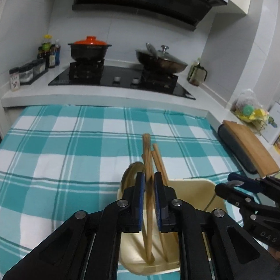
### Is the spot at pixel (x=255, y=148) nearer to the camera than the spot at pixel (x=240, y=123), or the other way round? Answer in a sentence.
That's the spot at pixel (x=255, y=148).

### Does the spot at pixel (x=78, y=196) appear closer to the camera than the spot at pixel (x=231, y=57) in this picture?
yep

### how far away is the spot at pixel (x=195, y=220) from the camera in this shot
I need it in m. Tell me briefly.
Around 0.062m.

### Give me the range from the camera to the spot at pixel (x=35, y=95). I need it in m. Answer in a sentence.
The spot at pixel (x=35, y=95) sits about 0.411m away.

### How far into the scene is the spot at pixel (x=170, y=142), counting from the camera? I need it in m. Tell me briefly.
Somewhere near 0.444m.

